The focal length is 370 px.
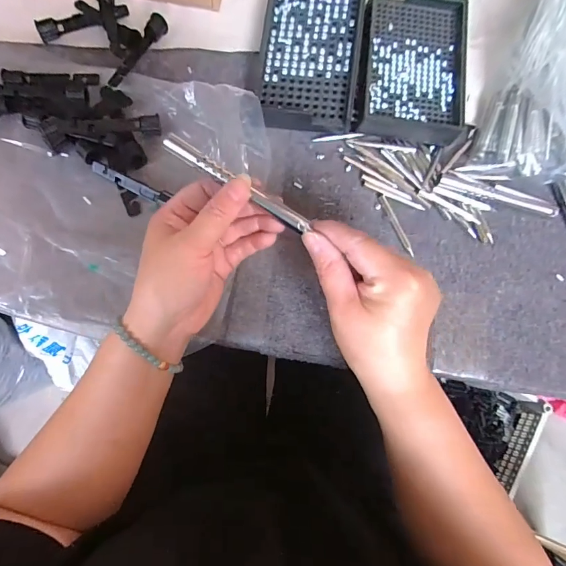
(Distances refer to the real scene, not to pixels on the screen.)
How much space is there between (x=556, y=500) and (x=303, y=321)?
101.5cm

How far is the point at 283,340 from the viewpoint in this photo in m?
0.318

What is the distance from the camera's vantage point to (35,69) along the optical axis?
13.39 inches

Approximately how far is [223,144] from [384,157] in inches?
5.89

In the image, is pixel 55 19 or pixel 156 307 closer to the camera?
pixel 156 307

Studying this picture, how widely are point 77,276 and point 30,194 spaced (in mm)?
86

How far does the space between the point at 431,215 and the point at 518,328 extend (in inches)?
4.90

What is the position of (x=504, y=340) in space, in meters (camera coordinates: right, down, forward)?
(0.190, 0.052, 0.344)

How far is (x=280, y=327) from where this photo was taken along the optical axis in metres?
0.320

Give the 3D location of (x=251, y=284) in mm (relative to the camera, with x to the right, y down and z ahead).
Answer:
(-29, 2, 326)

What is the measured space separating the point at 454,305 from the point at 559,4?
279mm

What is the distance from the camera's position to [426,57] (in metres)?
0.379

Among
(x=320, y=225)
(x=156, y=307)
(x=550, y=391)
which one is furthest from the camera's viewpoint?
(x=550, y=391)

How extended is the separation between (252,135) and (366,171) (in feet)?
0.357

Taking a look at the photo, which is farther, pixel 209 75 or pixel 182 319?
pixel 209 75

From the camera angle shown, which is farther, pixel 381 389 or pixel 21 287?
pixel 21 287

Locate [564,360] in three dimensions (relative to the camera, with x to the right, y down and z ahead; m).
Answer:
(0.243, 0.070, 0.349)

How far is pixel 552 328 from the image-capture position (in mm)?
353

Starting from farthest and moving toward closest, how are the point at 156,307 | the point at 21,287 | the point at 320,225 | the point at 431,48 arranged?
the point at 431,48 > the point at 21,287 > the point at 320,225 > the point at 156,307

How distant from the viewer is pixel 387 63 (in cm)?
37.0

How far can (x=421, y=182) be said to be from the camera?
36.0 cm

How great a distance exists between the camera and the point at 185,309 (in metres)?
0.239

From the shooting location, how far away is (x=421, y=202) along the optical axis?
0.359 m
